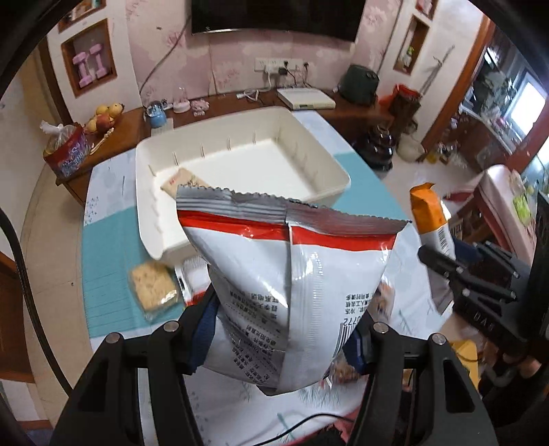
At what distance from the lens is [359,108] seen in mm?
1275

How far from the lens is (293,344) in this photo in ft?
0.233

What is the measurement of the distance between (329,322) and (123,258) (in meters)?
0.389

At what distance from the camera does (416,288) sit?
341 mm

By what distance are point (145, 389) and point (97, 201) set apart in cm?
41.7

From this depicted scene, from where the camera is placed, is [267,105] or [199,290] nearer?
[199,290]

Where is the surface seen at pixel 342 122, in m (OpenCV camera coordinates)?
(0.471, -0.742, 1.232)

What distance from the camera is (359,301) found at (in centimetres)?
7.5

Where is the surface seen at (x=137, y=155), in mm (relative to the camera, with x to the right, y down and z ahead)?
(-275, -158, 347)

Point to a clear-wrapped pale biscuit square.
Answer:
(153, 286)

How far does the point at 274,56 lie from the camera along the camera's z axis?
1026 mm

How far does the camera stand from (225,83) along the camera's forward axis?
3.659 feet

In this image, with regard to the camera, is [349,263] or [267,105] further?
[267,105]

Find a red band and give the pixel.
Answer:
(343, 239)

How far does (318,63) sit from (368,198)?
4.450ft

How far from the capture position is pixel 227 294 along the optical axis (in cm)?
8.3

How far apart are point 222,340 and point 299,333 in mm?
42

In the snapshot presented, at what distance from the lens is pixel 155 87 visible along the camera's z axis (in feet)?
3.043
